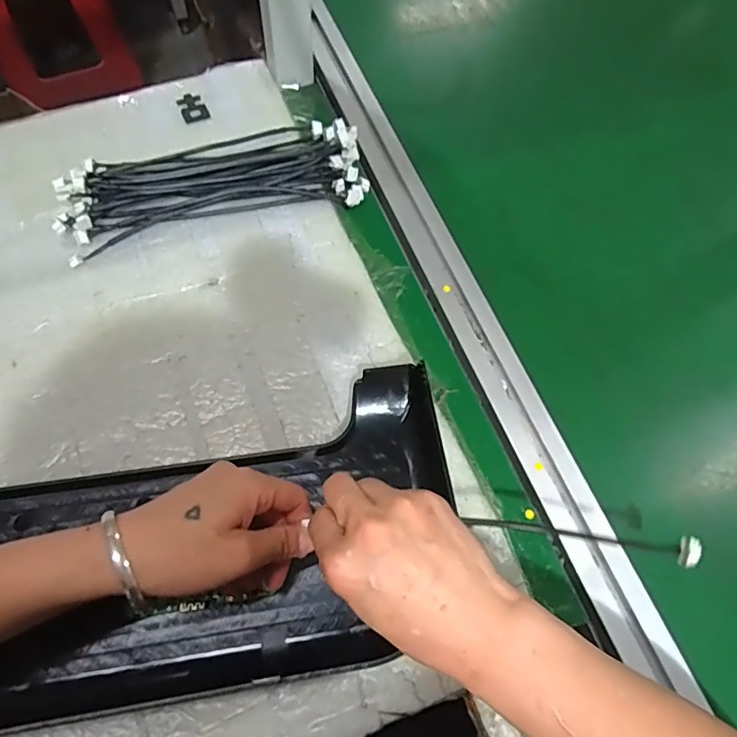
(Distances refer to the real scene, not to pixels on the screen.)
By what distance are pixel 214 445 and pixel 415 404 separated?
5.97 inches

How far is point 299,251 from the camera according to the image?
1.482 ft

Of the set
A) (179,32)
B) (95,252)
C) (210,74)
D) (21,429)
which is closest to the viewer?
(21,429)

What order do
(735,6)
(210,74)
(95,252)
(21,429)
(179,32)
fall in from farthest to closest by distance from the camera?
(179,32) → (735,6) → (210,74) → (95,252) → (21,429)

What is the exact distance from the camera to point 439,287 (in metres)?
0.46

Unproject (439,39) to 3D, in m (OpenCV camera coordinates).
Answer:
(0.082, -0.380, 0.606)

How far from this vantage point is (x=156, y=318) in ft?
1.36

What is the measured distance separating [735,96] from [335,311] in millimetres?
580

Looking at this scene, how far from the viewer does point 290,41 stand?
497 millimetres

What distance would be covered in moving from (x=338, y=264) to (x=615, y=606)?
0.33 meters

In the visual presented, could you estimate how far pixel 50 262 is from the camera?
429mm

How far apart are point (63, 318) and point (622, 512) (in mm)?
458

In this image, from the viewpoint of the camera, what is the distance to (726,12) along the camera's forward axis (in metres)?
0.72

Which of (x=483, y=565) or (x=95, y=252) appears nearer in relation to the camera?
(x=483, y=565)

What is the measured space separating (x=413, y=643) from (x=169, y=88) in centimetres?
53.9

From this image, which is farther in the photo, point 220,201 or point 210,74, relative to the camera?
point 210,74

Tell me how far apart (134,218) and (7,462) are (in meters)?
0.22

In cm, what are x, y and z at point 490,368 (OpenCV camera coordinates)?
(10.2, 0.0, 43.5)

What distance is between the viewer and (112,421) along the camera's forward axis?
14.94 inches

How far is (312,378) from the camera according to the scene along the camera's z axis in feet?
1.32

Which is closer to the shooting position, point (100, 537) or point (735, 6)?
point (100, 537)

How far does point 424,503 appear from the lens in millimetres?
265

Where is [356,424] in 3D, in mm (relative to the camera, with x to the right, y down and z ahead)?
(-9, 42, 384)
